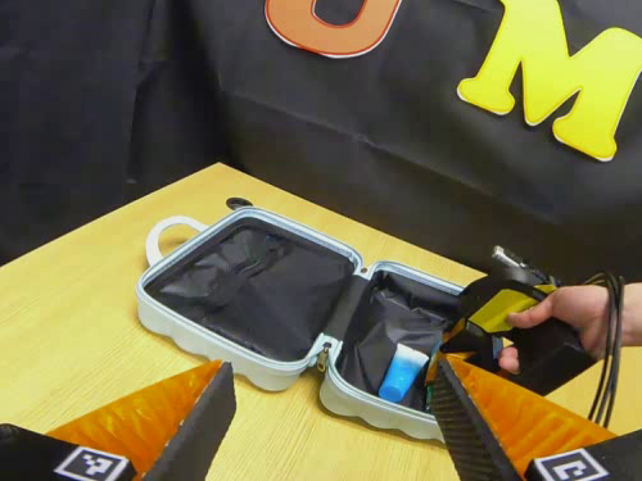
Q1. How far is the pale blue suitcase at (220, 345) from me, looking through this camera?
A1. Approximately 15.1 in.

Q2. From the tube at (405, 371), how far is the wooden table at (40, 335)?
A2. Approximately 16.9 in.

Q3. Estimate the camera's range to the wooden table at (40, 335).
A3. Approximately 14.1 in.

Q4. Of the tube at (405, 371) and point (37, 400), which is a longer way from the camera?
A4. The tube at (405, 371).

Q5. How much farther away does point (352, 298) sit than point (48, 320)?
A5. Approximately 5.3 in.

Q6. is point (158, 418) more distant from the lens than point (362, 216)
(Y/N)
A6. N.

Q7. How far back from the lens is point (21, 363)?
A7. Approximately 12.4 in.

